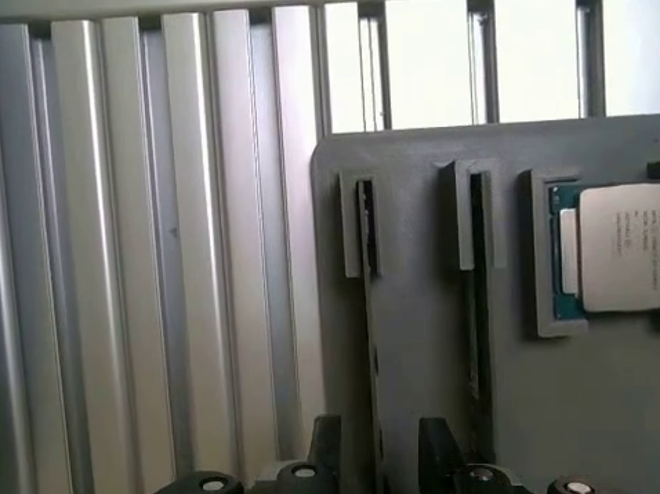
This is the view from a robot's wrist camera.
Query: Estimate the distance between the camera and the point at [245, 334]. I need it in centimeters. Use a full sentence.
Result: The point at [245, 334] sits 20.2 cm from the camera.
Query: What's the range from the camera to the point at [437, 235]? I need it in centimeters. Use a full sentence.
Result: The camera is separated from the point at [437, 235] by 19.5 cm.
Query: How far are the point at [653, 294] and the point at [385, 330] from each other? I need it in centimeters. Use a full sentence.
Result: The actual distance between the point at [653, 294] and the point at [385, 330] is close to 9.1 cm.
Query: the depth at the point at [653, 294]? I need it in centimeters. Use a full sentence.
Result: The distance from the camera to the point at [653, 294] is 18.0 cm.
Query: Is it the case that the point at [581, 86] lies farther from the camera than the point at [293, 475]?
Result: Yes
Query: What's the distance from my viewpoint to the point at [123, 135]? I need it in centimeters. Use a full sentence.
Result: The distance between the lens and the point at [123, 135] is 20.3 cm.
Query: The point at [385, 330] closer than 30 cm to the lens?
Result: Yes
